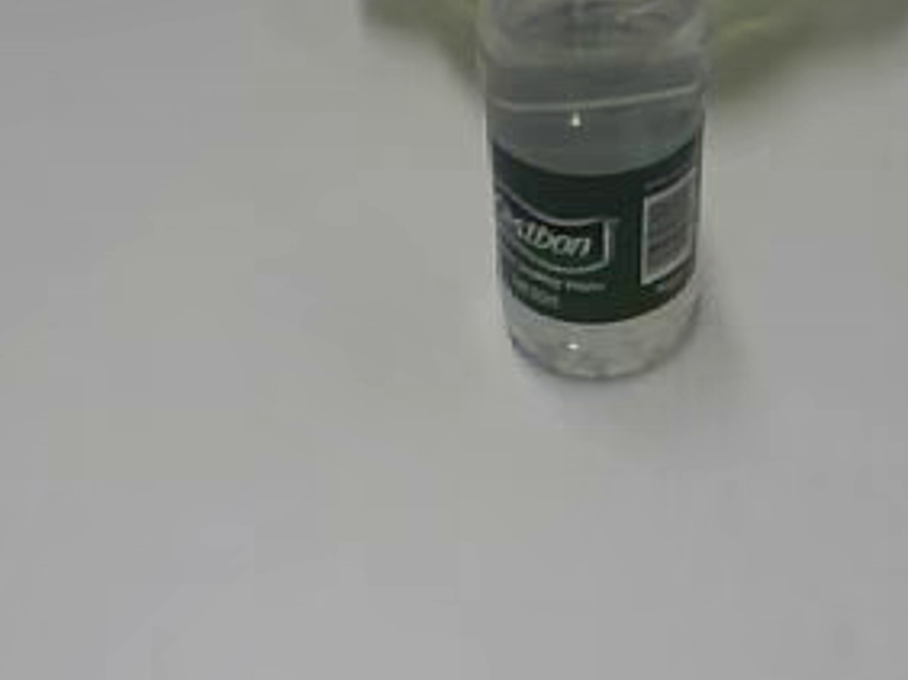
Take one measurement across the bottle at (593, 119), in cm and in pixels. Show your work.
Real span ≈ 5.4 cm
Edge pixels: (491, 119), (700, 119)
Apparent span = 700 - 491 = 209 px
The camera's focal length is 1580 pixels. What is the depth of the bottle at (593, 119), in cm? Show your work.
Distance from the camera = focal length * real span / apparent span = 1580 * 5.4 / 209 = 40.8 cm
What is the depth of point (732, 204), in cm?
50.9
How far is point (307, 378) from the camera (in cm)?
47.5
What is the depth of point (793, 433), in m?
0.448
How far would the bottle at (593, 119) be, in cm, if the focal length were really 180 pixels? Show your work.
Distance from the camera = focal length * real span / apparent span = 180 * 5.4 / 209 = 4.7 cm
